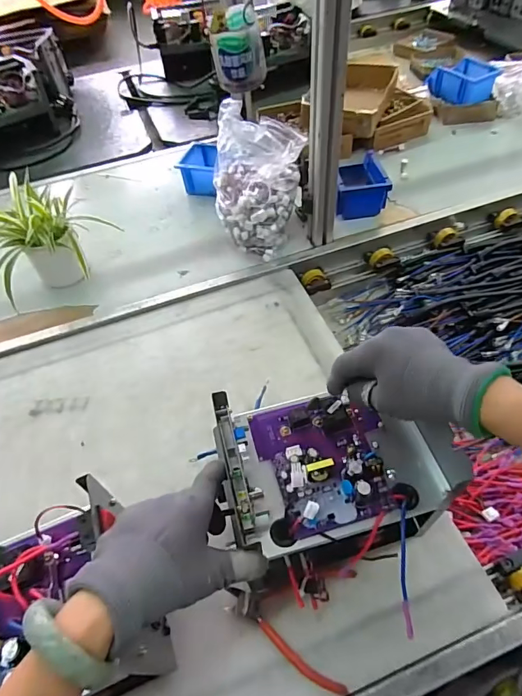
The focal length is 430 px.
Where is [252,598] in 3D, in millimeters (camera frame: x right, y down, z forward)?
(-10, 277, 476)

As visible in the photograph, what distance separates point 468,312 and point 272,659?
59.2 cm

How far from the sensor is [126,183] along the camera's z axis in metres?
1.01

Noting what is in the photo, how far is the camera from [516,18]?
1.42m

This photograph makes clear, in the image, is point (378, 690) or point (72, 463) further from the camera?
point (72, 463)

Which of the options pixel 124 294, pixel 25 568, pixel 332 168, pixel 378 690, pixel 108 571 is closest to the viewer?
pixel 108 571

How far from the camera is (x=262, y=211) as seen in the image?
749 millimetres

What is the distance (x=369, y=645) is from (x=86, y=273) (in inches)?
28.41

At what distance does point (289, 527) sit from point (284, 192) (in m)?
0.57

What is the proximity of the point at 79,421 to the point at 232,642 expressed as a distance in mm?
368

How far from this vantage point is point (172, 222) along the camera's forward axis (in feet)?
3.02

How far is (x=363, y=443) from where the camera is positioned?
1.420 ft

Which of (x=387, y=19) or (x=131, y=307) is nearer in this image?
(x=131, y=307)

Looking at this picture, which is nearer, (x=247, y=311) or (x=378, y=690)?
(x=378, y=690)

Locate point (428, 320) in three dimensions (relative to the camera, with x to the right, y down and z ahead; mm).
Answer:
(291, -48, 747)

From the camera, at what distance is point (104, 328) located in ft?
2.45

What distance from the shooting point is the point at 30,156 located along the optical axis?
114.8 cm

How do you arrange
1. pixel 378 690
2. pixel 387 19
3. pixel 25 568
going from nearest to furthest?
1. pixel 25 568
2. pixel 378 690
3. pixel 387 19

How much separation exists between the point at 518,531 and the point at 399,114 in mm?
906

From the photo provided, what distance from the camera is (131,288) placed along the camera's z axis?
0.80 metres

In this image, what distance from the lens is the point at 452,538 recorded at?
50.6 cm

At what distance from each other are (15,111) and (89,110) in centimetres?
20.4

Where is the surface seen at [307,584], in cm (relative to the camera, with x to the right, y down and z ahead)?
(4.8, 24.7, 44.8)
